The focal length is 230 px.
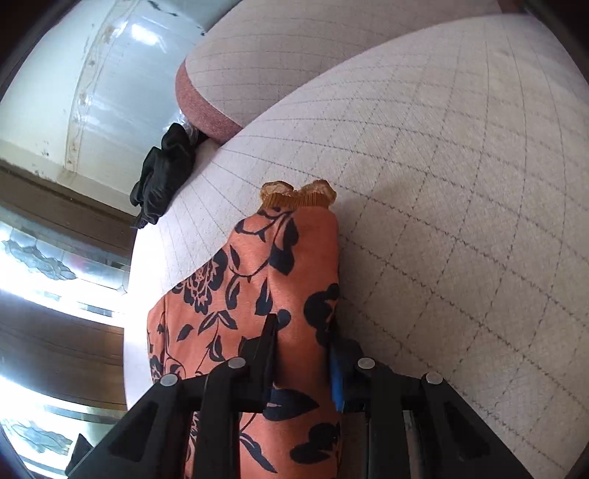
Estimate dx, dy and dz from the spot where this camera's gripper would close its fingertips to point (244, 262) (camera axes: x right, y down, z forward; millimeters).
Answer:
(-35, -34, 9)

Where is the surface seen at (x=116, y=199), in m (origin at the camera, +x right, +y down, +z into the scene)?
(-0.992, -0.324, 0.904)

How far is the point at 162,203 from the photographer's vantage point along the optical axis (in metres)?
0.450

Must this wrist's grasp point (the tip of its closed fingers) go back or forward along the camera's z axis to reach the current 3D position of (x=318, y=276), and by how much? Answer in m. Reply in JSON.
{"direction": "back", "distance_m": 0.022}

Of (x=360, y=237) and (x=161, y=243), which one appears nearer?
(x=360, y=237)

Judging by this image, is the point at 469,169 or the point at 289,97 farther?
the point at 289,97

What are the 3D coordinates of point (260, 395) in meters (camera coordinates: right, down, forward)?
(-0.013, 0.046, 0.065)

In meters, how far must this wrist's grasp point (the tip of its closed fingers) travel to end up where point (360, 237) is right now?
0.068

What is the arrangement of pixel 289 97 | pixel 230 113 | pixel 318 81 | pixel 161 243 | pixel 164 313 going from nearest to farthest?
pixel 164 313 < pixel 318 81 < pixel 289 97 < pixel 230 113 < pixel 161 243

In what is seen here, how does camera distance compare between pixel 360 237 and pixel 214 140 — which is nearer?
pixel 360 237

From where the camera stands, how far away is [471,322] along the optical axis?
90 mm

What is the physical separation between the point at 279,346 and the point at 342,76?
0.320 m

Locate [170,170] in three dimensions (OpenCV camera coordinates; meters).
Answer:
(-0.277, -0.191, 0.406)

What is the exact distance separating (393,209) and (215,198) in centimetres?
27.1

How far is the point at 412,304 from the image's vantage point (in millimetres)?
115

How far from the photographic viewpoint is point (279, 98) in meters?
0.345

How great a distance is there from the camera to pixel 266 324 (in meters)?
0.104

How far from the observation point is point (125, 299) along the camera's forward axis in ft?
2.915

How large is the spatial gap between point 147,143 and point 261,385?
1.639 metres

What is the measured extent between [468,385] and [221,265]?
179mm

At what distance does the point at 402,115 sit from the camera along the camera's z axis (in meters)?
0.151

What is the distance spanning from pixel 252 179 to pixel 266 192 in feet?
0.456

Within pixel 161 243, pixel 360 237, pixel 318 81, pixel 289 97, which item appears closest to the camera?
pixel 360 237

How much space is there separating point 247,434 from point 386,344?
0.303 ft

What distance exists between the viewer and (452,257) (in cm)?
10.7

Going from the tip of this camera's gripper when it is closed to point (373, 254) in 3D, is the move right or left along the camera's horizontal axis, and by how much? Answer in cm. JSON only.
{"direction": "right", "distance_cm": 4.7}

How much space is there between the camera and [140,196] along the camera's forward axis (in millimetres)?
502
